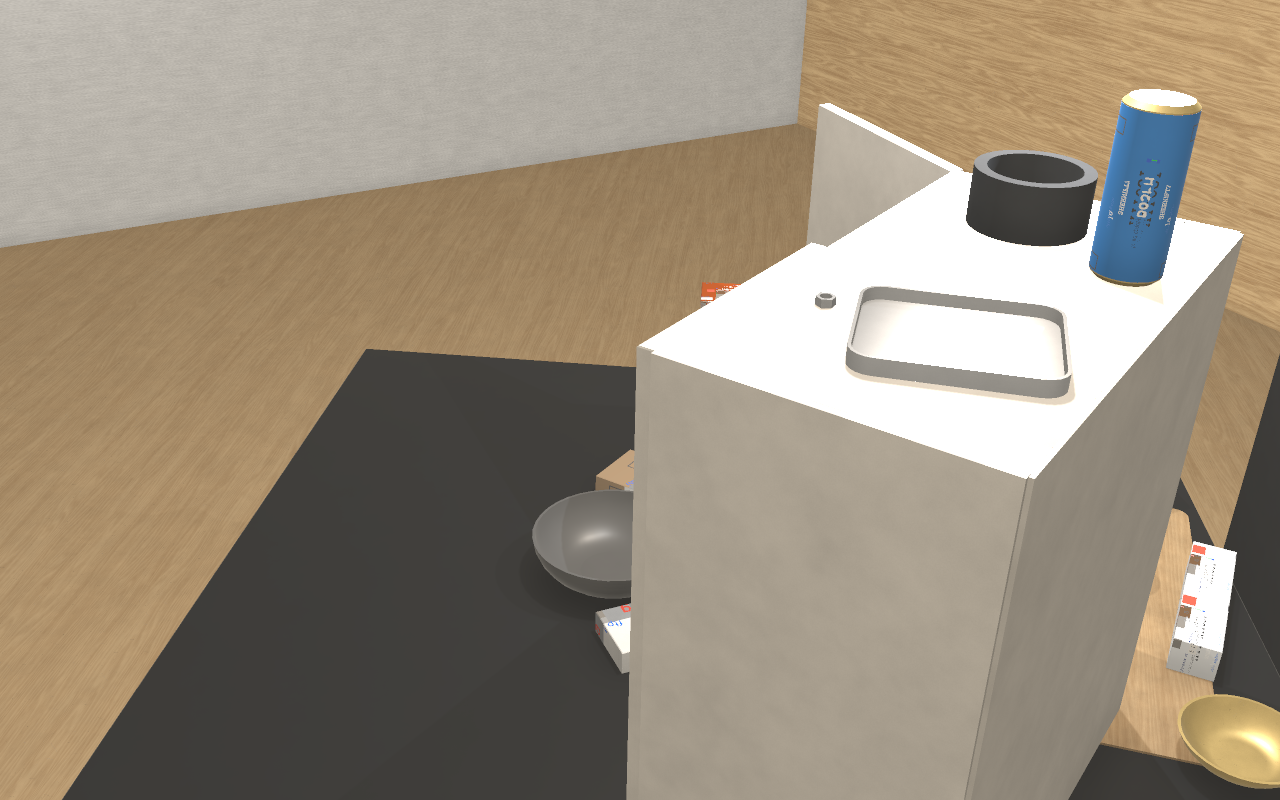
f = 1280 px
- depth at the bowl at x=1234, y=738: 1.24 metres
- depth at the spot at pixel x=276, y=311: 3.68 metres
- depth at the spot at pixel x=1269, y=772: 1.20 metres
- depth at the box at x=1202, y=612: 1.36 metres
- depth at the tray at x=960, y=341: 0.84 metres
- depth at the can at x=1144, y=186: 0.90 metres
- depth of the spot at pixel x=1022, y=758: 0.92 metres
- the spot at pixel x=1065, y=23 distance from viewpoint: 4.12 metres
